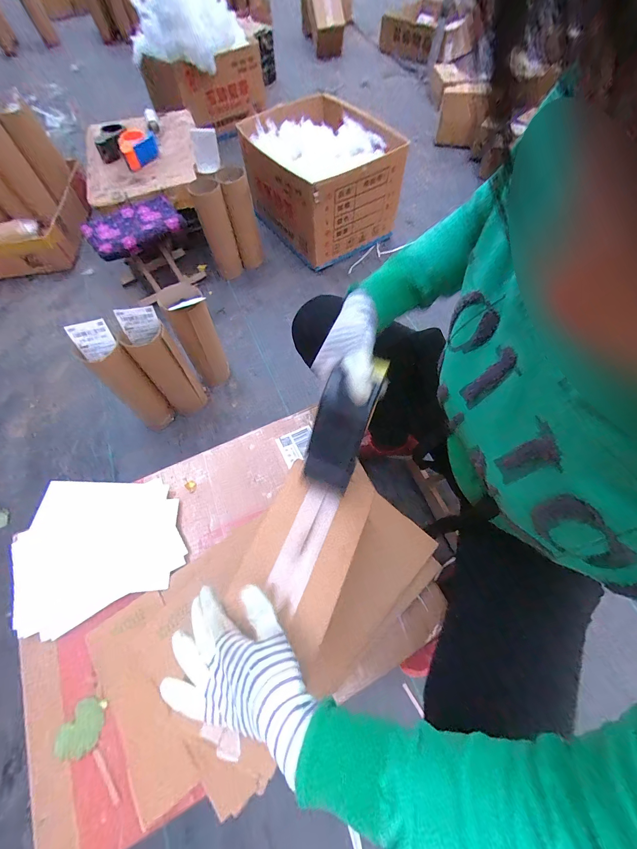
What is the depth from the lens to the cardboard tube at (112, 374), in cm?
75.5
